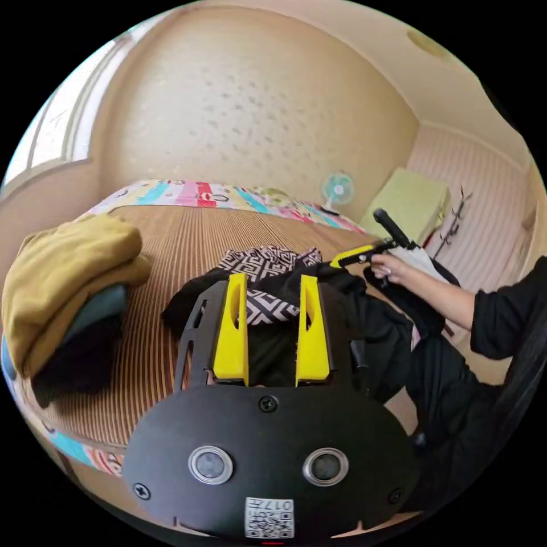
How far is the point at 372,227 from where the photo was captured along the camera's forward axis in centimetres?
216.6

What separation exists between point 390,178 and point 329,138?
135.9 cm

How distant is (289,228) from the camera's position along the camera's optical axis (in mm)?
821

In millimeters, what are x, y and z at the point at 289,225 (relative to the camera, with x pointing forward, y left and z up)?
(857, -73, 297)

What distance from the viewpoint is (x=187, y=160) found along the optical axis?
1072mm

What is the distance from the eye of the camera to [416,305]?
451 millimetres

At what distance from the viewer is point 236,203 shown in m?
0.92

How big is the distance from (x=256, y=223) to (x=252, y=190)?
894mm

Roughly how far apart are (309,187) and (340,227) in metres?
0.80

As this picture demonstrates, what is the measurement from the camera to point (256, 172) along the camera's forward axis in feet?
4.55

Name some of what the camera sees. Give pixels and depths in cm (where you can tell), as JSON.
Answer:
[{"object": "fan", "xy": [337, 190], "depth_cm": 152.6}, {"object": "mustard garment", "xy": [68, 268]}, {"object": "black-and-white patterned garment", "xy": [261, 261], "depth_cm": 42.5}]

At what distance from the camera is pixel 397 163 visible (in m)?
1.74

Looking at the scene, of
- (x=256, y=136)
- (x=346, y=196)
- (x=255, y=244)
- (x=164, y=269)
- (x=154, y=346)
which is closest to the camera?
(x=154, y=346)

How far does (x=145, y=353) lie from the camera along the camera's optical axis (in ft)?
0.59

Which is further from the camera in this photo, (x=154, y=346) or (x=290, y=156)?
(x=290, y=156)

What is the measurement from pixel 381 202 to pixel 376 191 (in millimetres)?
206

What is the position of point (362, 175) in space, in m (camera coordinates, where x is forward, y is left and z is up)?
(1.765, -1.204, 1.443)

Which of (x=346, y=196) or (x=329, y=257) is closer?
(x=329, y=257)
